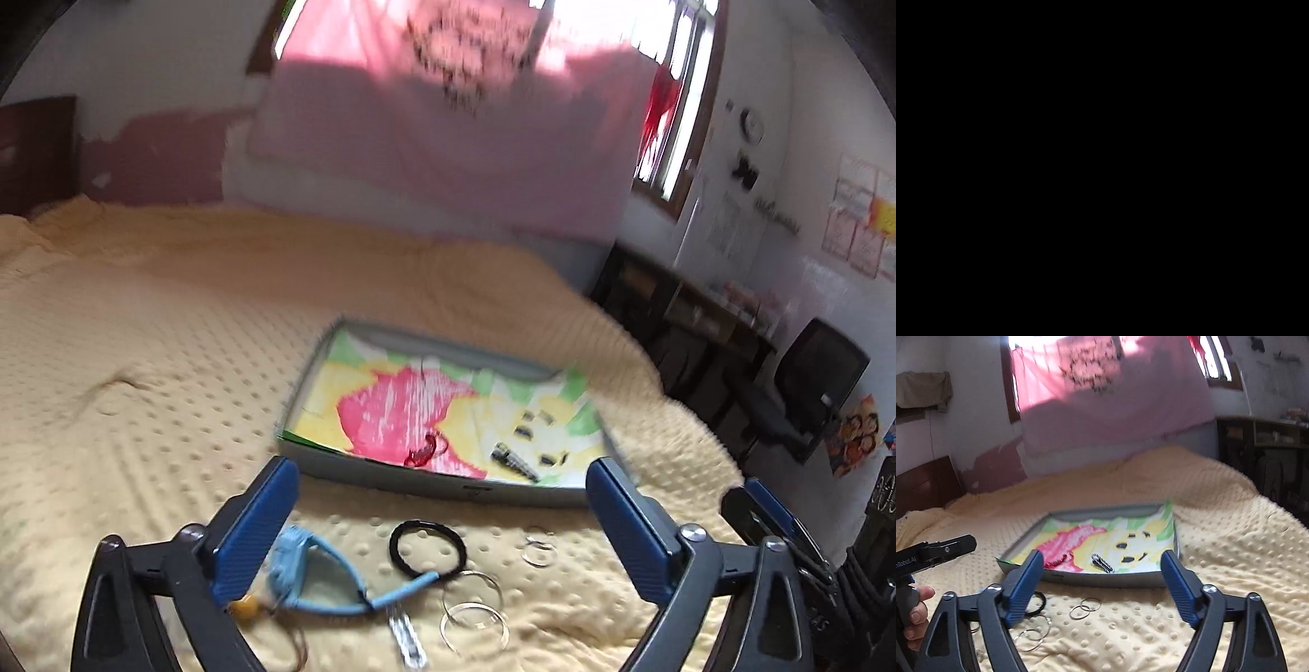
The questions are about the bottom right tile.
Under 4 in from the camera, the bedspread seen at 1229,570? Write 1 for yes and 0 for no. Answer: 0
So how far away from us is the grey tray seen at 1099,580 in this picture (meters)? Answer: 0.242 m
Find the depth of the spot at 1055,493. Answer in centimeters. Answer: 95.2 cm
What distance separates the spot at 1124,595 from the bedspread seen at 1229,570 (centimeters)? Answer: 16.4 cm
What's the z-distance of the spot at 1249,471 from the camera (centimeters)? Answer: 70.1 cm
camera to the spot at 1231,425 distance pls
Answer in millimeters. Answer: 760 mm
